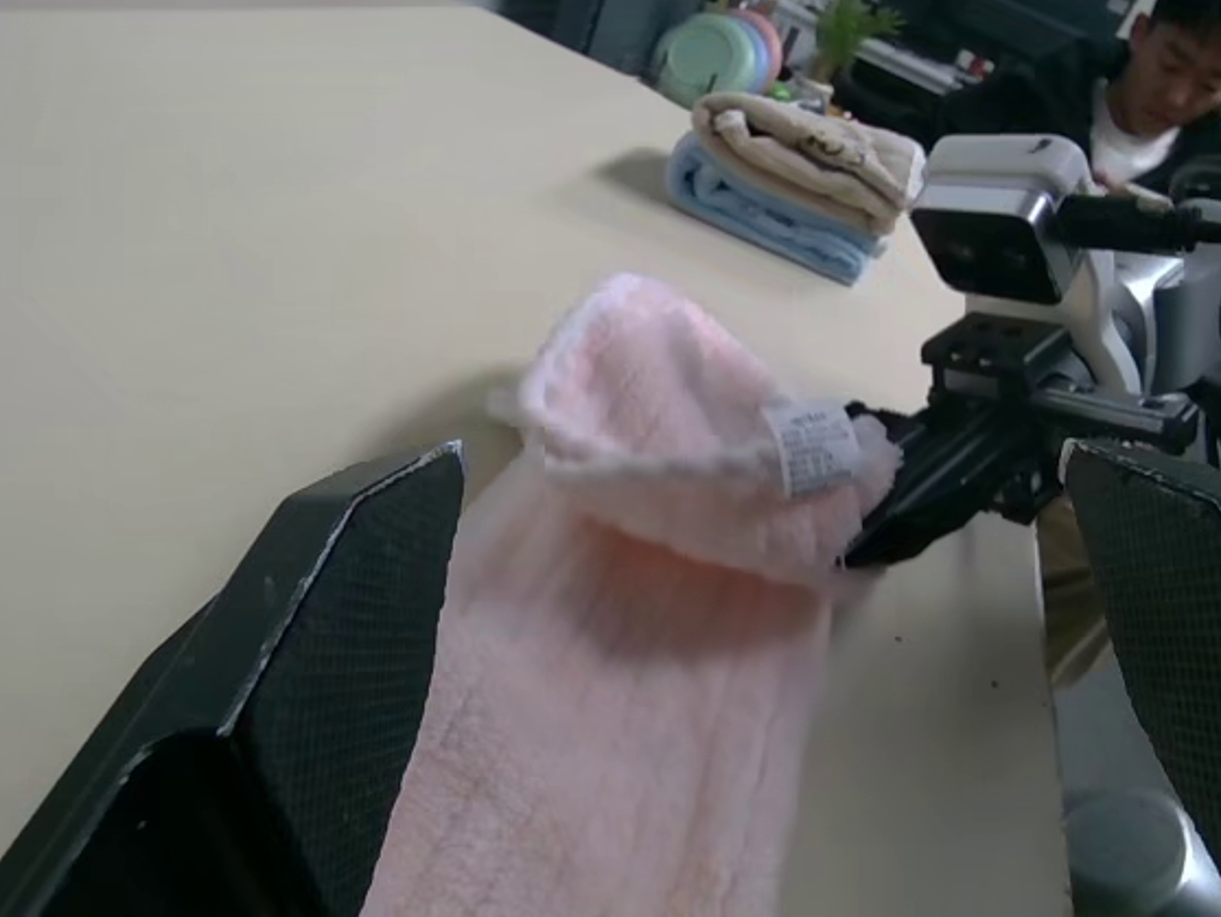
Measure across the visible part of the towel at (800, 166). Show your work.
Physical size ≈ 6.2 cm
Edges: (788, 197), (821, 116)
Size in the image = √((821 − 788)² + (197 − 116)²) = 87 px
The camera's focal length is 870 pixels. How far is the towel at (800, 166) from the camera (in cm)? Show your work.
Depth = focal length × physical size / size in the image = 870 × 6.2 / 87 = 62.0 cm
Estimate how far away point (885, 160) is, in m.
0.592
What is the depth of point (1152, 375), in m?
0.297
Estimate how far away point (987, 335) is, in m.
0.270
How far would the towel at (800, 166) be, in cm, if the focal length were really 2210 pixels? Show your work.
Depth = focal length × physical size / size in the image = 2210 × 6.2 / 87 = 157.5 cm
